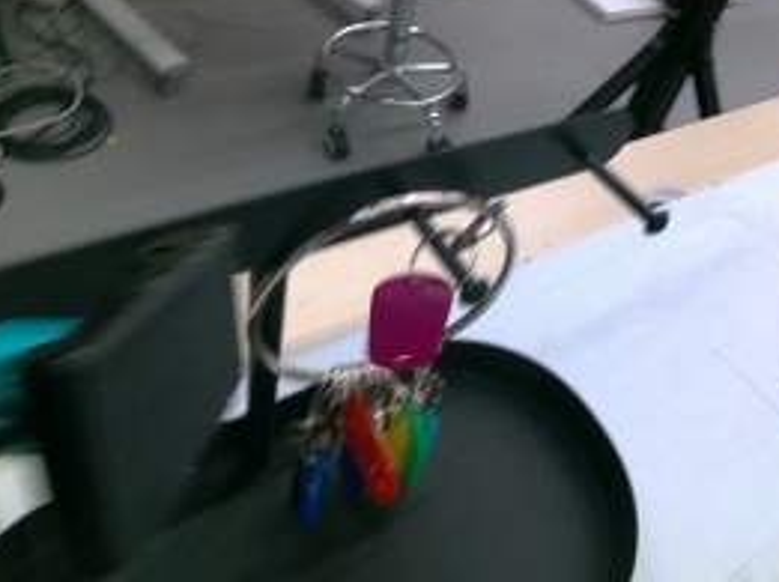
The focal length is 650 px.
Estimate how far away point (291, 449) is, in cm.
31.1
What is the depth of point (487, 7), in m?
2.02
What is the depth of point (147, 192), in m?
1.26
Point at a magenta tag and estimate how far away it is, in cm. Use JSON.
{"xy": [413, 302], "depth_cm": 16.7}
